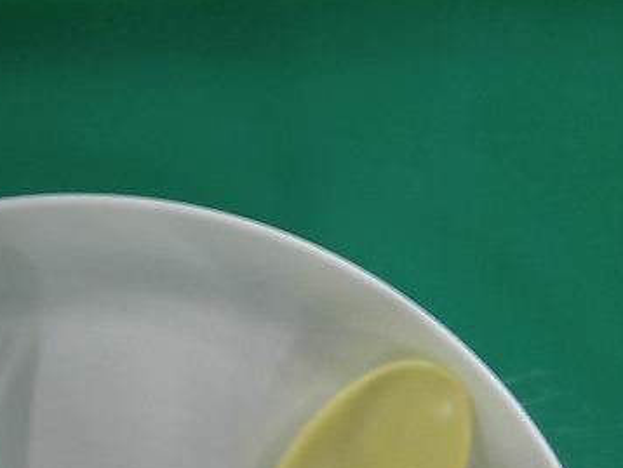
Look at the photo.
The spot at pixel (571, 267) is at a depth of 6.5 in.
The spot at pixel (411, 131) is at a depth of 6.3 in.
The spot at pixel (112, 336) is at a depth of 5.7 in.
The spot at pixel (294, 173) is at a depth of 6.2 in.
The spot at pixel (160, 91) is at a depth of 6.1 in.
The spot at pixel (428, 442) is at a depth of 5.6 in.
